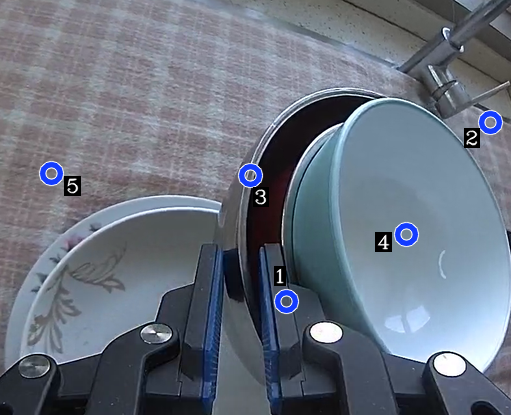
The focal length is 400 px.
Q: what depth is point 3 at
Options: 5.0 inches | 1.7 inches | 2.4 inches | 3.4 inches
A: 5.0 inches
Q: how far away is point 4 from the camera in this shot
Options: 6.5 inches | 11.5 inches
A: 6.5 inches
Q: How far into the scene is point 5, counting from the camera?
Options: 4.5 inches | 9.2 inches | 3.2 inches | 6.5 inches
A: 9.2 inches
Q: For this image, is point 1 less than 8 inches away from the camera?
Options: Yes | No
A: Yes
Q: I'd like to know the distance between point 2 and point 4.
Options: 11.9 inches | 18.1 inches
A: 18.1 inches
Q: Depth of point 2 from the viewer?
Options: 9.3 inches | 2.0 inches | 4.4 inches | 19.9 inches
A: 19.9 inches
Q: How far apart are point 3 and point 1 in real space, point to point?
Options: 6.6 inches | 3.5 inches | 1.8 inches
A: 1.8 inches
